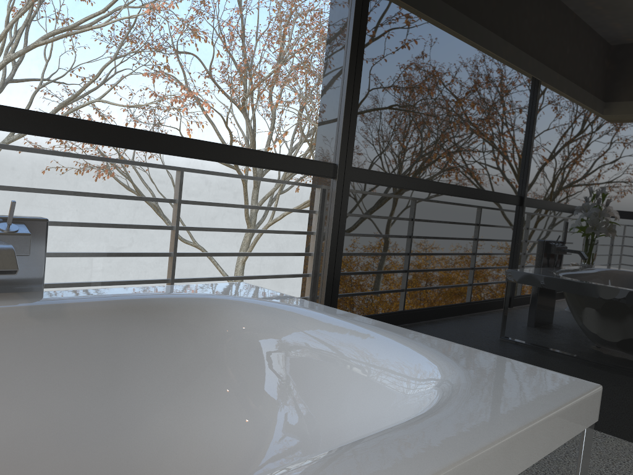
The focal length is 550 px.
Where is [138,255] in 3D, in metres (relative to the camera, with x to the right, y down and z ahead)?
(-1.80, 0.23, 5.56)

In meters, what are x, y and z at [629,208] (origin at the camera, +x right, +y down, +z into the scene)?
(1.30, -0.10, 2.27)

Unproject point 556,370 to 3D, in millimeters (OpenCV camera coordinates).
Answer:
(1077, 622, 2459)

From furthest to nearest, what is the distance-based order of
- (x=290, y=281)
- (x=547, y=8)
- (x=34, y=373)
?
(x=290, y=281) → (x=547, y=8) → (x=34, y=373)

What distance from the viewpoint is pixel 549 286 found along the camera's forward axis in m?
2.49

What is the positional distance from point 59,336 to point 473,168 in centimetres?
206

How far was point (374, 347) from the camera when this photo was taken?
1.49m

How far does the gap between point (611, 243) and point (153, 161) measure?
311cm

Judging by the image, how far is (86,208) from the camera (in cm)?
375

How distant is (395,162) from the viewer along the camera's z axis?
3108mm

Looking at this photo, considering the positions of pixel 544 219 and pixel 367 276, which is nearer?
pixel 544 219

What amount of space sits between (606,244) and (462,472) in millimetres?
1868

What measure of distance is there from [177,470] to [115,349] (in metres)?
0.38

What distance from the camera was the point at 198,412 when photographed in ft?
5.36

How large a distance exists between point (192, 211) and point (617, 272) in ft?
10.0

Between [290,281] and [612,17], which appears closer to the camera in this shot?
[612,17]

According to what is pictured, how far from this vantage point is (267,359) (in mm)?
1689

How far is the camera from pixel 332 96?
762 centimetres

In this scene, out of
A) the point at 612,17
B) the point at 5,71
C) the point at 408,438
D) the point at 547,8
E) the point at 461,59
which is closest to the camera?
the point at 408,438

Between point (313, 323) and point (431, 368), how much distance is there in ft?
1.55

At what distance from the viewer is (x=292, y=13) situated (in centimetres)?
1626

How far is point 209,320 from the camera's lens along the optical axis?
1.75 metres

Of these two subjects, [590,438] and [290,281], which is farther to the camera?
[290,281]
